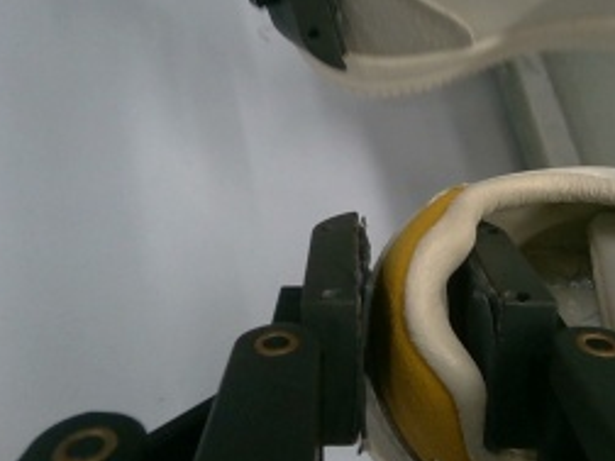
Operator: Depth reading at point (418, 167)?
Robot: 7.8 inches
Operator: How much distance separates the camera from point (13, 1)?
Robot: 8.2 inches
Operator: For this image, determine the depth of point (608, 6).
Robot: 4.6 inches
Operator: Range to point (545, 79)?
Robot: 8.3 inches
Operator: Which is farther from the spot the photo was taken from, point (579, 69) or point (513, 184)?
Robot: point (579, 69)
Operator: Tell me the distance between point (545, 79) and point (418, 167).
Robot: 2.7 inches
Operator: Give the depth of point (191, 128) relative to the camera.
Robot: 7.7 inches
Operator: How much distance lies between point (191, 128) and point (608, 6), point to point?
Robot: 5.4 inches
